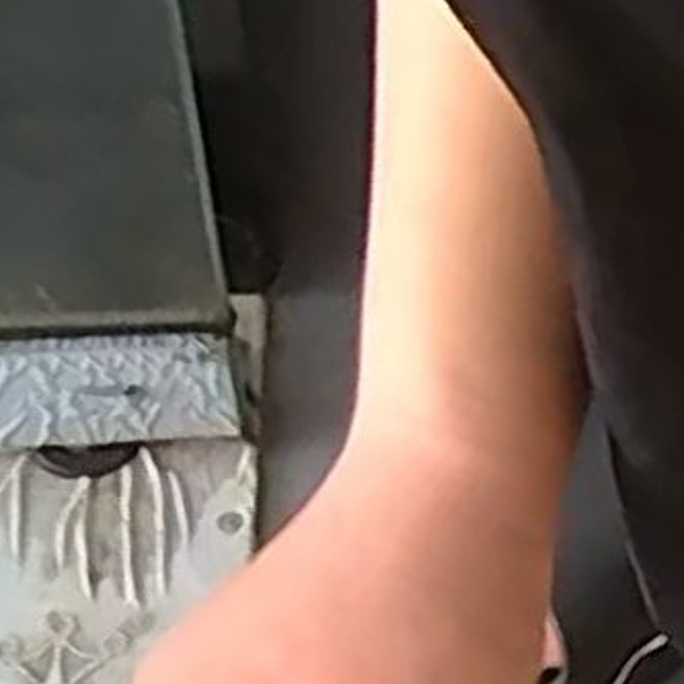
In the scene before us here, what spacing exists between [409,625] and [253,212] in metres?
0.315

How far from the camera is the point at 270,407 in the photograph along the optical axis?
55.3 cm

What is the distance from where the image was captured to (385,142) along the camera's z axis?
1.127 ft

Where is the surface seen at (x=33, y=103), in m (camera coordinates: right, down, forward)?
(-0.105, -0.081, 0.520)

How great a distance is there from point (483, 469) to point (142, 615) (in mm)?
232

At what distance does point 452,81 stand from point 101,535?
0.834 feet

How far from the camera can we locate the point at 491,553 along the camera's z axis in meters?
0.287

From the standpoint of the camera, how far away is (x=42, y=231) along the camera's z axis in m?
0.565

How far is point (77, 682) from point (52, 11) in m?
0.219

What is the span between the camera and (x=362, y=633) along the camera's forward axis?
0.275 metres

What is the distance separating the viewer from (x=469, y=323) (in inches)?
11.90

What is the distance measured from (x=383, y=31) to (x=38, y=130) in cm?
21.1

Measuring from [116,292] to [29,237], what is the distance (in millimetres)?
45

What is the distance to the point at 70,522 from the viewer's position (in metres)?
0.520

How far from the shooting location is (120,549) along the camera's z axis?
0.510 m

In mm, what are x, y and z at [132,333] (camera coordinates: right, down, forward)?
(-71, -2, 503)

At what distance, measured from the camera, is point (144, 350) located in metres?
0.499

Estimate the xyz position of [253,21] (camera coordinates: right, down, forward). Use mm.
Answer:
(-30, -109, 515)
